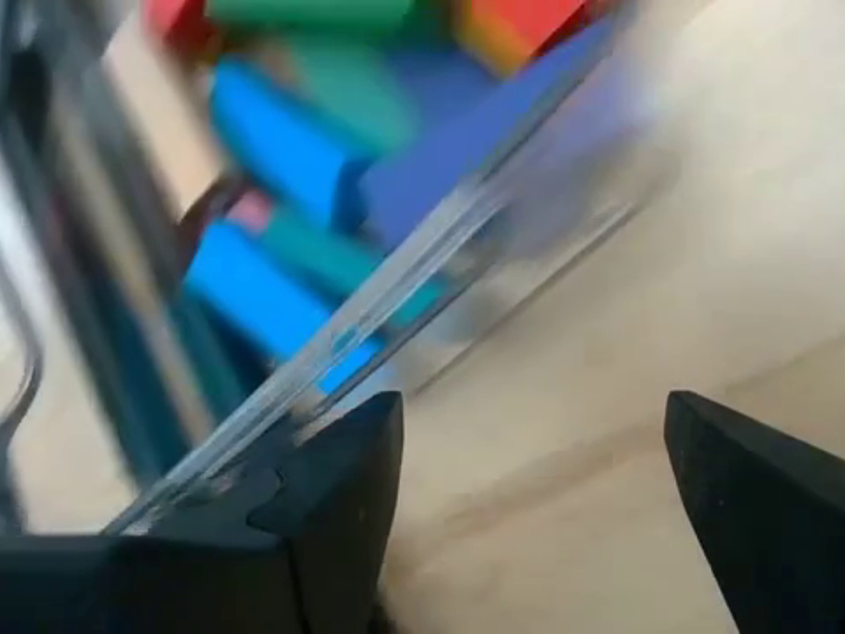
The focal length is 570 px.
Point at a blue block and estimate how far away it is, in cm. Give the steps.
Position in the image: (305, 159)
Opposite edges: (261, 181), (312, 112)
Size in the image = √((312 - 261)² + (181 - 112)²) = 86 px
True size ≈ 2.8 cm
Distance from the camera = focal length × true size / size in the image = 570 × 2.8 / 86 = 18.6 cm
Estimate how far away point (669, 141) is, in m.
0.155
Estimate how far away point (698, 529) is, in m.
0.093
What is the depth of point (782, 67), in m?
0.143
